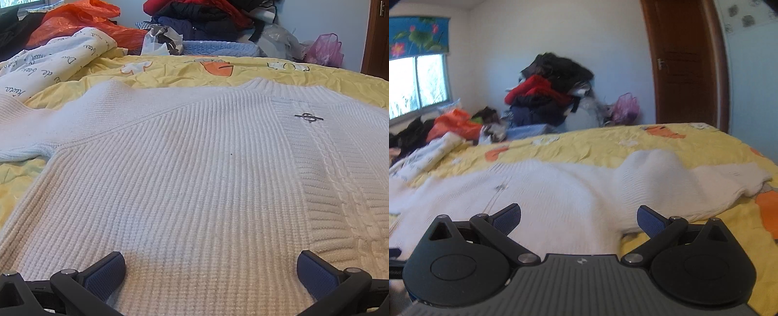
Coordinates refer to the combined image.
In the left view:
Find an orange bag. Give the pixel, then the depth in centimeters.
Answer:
(80, 22), 75.5 centimeters

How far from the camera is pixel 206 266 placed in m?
0.134

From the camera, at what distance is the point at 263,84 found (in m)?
0.389

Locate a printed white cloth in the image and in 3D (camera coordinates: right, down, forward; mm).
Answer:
[48, 61], at (-294, -201, 454)

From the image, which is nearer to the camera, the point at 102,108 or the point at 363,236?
the point at 363,236

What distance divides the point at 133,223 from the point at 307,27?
231.0 centimetres

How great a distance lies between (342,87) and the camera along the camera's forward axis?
439mm

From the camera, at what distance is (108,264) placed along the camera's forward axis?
0.372 ft

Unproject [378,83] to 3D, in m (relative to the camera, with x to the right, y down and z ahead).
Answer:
(0.461, -0.208, 0.543)

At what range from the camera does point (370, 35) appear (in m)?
1.702

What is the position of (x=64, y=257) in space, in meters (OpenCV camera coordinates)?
(-0.079, 0.057, 0.137)

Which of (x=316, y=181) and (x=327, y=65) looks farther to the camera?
(x=327, y=65)

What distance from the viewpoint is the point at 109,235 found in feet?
0.501

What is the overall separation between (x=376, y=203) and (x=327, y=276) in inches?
4.58

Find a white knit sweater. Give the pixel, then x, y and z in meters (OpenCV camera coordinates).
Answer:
(207, 175), at (0.010, 0.013, 0.204)

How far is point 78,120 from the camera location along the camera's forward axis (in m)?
0.285

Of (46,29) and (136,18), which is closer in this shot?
(46,29)

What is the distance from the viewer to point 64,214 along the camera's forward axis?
0.166 m

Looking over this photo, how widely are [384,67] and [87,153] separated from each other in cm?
243.4

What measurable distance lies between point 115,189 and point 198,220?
68 millimetres
